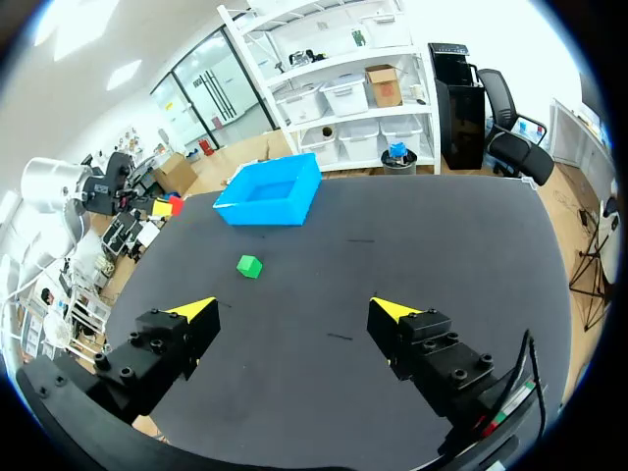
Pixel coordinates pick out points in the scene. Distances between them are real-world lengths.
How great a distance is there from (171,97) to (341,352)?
5.106 metres

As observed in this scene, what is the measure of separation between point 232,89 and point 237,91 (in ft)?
0.436

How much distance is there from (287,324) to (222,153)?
12.711 ft

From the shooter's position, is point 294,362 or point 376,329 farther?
point 294,362

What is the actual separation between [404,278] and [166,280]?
1.842 ft

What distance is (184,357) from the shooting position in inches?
2.47

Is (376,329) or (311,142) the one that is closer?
(376,329)

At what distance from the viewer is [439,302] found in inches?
8.53

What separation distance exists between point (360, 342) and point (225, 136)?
4.421m

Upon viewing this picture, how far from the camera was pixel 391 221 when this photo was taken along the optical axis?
0.339 metres

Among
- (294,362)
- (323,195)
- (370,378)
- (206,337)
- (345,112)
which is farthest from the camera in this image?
(345,112)

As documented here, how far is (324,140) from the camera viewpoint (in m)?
1.517

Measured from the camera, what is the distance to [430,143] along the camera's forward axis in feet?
4.310

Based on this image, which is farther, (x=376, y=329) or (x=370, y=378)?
(x=370, y=378)

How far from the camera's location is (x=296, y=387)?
21.4 cm

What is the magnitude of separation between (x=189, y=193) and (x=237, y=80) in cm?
214.1

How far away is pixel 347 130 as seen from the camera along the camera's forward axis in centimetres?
148.1

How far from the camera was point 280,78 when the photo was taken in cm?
117.2

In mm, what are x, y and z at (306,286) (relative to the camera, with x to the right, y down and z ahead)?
(7, 90, 320)

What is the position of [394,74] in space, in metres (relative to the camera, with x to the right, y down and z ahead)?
(0.553, -0.928, 0.889)

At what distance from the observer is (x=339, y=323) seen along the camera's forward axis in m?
0.258

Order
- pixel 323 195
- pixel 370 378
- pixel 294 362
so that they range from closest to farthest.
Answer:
pixel 370 378 < pixel 294 362 < pixel 323 195

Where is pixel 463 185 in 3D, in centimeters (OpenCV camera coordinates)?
(32.2, -8.6, 31.6)
